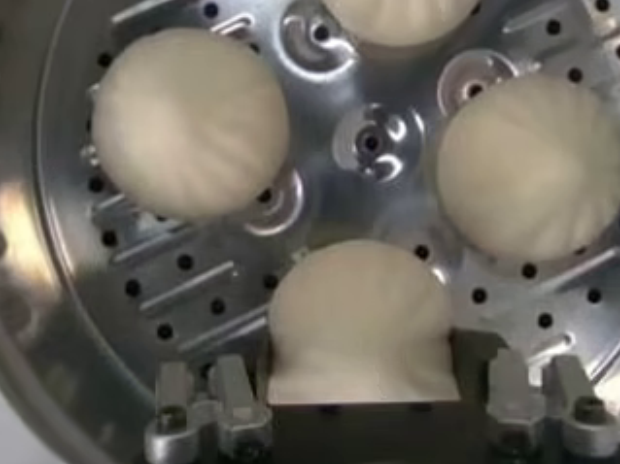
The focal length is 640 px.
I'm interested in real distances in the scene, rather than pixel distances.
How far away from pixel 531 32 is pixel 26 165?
21.7 centimetres

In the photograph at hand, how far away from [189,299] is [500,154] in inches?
5.62

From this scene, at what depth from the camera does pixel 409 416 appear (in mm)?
163

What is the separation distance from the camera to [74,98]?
0.274 meters

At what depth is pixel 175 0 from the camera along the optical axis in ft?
0.899

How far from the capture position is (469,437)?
153 mm

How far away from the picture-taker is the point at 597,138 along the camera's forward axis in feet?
0.754

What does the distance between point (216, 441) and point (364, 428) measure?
36 millimetres

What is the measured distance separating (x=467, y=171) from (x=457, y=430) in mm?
116

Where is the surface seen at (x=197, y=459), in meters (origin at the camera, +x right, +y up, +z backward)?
(-0.025, -0.052, -0.149)

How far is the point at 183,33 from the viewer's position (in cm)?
24.1

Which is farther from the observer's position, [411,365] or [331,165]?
[331,165]

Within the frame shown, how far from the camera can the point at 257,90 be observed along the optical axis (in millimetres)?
242

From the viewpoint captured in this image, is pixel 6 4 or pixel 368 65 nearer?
pixel 6 4

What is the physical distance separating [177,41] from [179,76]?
0.054 ft

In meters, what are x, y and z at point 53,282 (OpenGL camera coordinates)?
(-0.104, -0.020, -0.266)

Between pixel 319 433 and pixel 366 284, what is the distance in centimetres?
8.0

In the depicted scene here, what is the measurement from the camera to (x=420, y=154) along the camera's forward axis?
10.66 inches

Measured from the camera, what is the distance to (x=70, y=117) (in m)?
0.274

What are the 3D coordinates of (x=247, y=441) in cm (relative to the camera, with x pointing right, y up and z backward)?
(-1.4, -4.8, -15.0)
